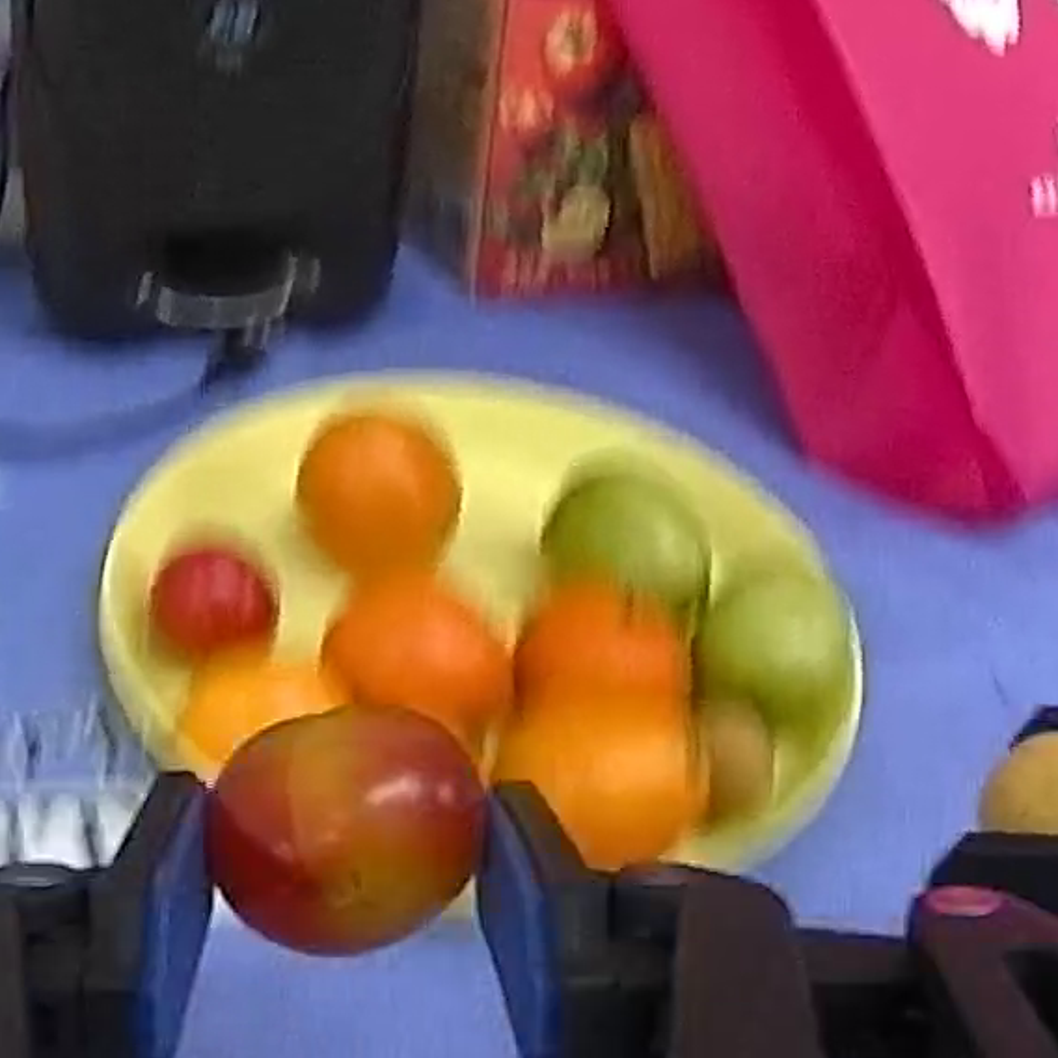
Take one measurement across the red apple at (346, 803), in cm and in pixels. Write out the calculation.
Physical size ≈ 2.7 cm
Endpoints: (346, 706), (346, 954)
Apparent size = 954 - 706 = 248 px
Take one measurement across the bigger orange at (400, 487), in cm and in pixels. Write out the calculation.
Physical size ≈ 4.0 cm
Endpoints: (296, 504), (458, 478)
Apparent size = √((458 - 296)² + (504 - 478)²) = 164 px
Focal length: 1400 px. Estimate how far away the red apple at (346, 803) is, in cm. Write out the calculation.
Distance from the camera = focal length · physical size / apparent size = 1400 · 2.7 / 248 = 15.2 cm
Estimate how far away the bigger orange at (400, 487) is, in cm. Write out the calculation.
Distance from the camera = focal length · physical size / apparent size = 1400 · 4.0 / 164 = 34.1 cm
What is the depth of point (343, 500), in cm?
33.6
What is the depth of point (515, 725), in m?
0.28
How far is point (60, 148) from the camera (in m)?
0.41
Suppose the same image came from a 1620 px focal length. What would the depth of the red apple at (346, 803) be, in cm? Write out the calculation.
Distance from the camera = focal length · physical size / apparent size = 1620 · 2.7 / 248 = 17.6 cm
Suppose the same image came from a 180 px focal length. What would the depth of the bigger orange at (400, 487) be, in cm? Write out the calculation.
Distance from the camera = focal length · physical size / apparent size = 180 · 4.0 / 164 = 4.4 cm
